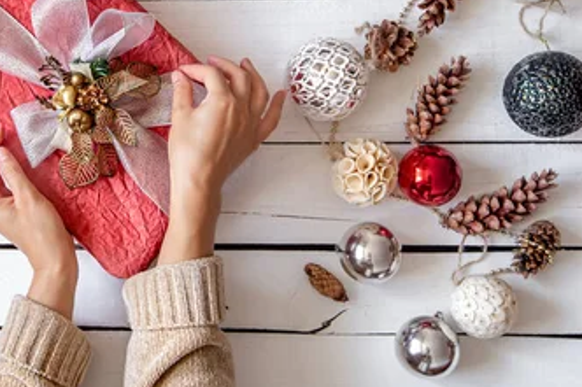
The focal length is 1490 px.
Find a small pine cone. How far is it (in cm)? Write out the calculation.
Pixel: (500, 205)
Endpoints: (447, 228), (556, 177)
Size in pixels = sqrt((556 - 447)**2 + (228 - 177)**2) = 120 px
Real size ~ 11.0 cm
Distance = focal length * real size / size in pixels = 1490 * 11.0 / 120 = 136.6 cm
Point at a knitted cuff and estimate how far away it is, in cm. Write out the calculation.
Pixel: (177, 295)
Endpoints: (128, 305), (221, 286)
Size in pixels = sqrt((221 - 128)**2 + (305 - 286)**2) = 95 px
Real size ~ 8.2 cm
Distance = focal length * real size / size in pixels = 1490 * 8.2 / 95 = 128.6 cm
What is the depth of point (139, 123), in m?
1.316
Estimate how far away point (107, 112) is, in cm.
129.3
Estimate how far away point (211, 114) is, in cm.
130.1
